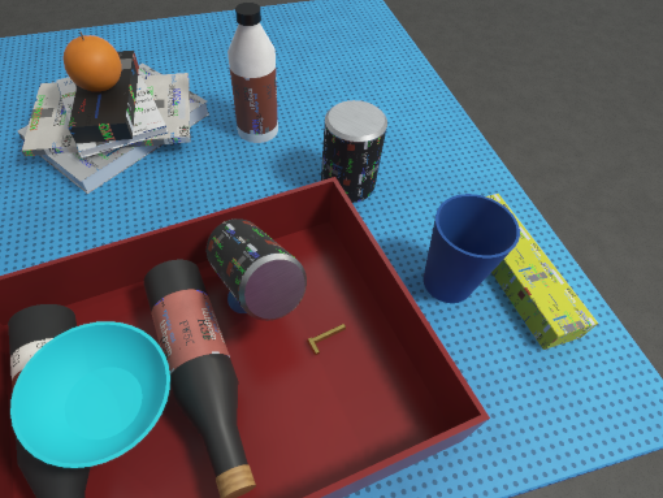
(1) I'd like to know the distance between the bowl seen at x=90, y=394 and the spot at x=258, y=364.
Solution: 16 centimeters
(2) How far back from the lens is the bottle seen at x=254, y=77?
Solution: 59 centimeters
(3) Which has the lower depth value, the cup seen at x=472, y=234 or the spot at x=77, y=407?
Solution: The spot at x=77, y=407
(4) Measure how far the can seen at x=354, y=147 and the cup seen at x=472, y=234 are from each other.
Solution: 17 centimeters
